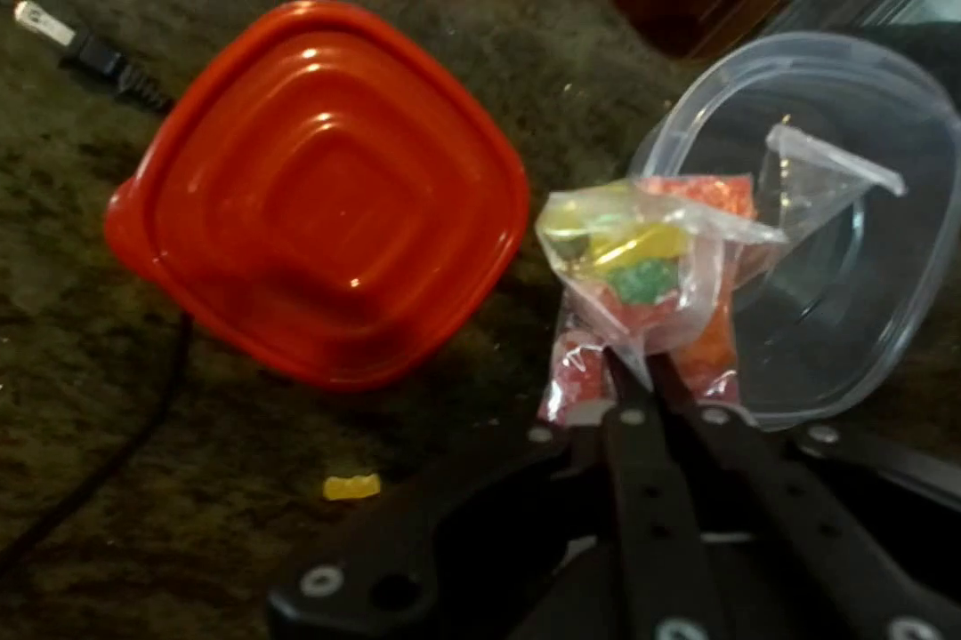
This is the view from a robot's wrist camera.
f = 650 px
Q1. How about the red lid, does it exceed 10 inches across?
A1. No

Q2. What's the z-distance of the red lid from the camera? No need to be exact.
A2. 12 inches

